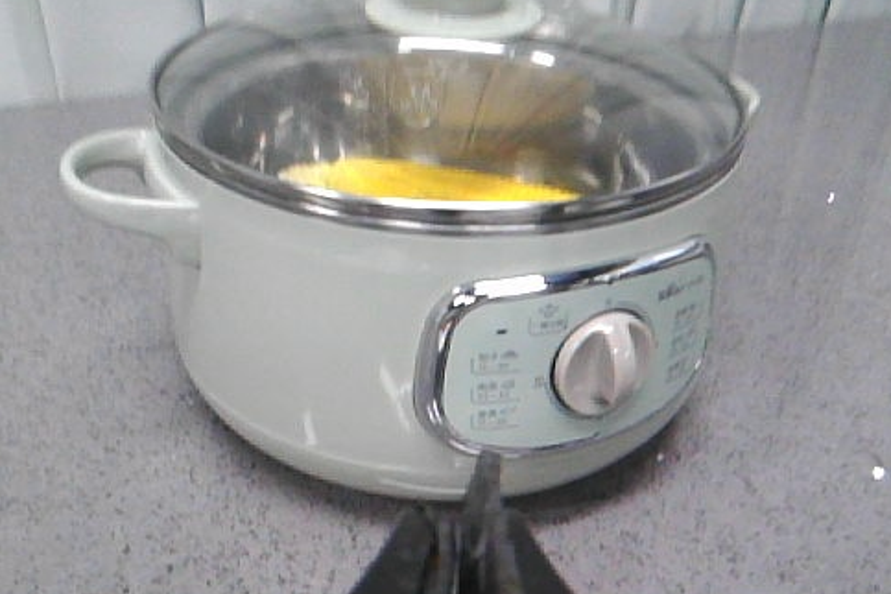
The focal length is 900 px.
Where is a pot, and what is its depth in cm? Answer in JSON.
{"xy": [382, 334], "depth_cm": 30.6}
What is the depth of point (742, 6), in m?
0.940
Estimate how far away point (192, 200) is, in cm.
32.0
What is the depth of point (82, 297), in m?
0.489
